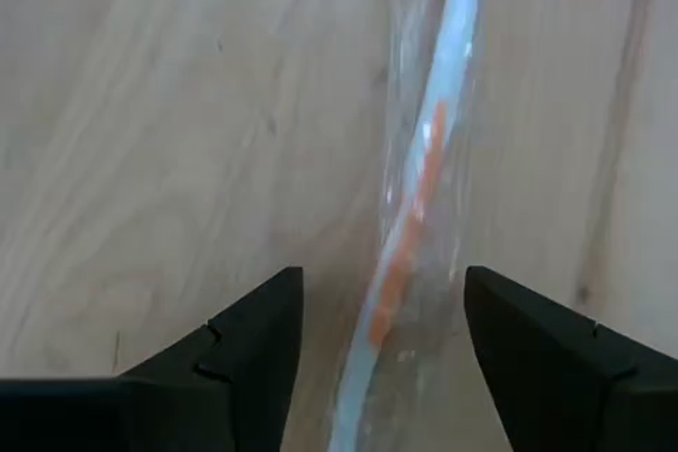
Q1. Is the plastic-wrapped toothbrush beyond where the jaws end up after a 0.4 inches advance along their pointing direction? Answer yes or no.
A1. yes

Q2. How far apart sideways are the gripper tips and the plastic-wrapped toothbrush, and in what direction? (Unit: inches) Number only. Positive means right.
A2. 0.6

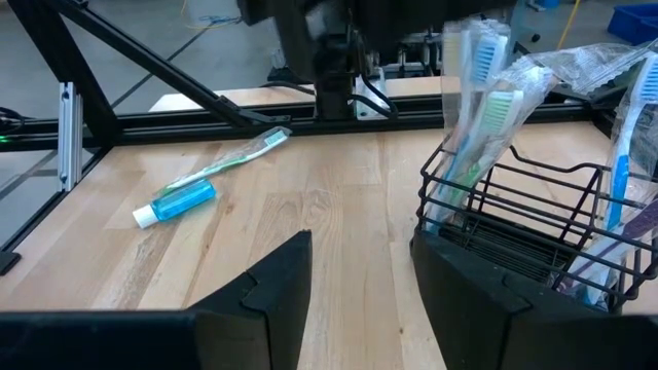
Q3. Is the black basket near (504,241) beyond where the jaws end up after a 3 inches advance along their pointing direction? Answer yes or no.
A3. yes

Q4. How far apart sideways are the gripper tips and the black basket, and in what direction? (Unit: inches) Number only. Positive means right.
A4. 5.9

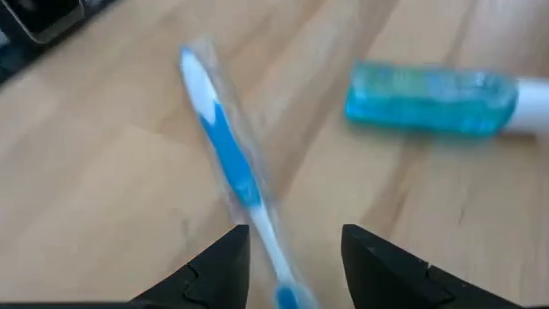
Q5. Is the teal bottle beyond where the jaws end up after a 3 inches advance along their pointing direction? Answer yes or no.
A5. no

Q6. How far apart sideways are the gripper tips and the teal bottle, and in what direction? (Unit: inches) Number only. Positive means right.
A6. 2.6

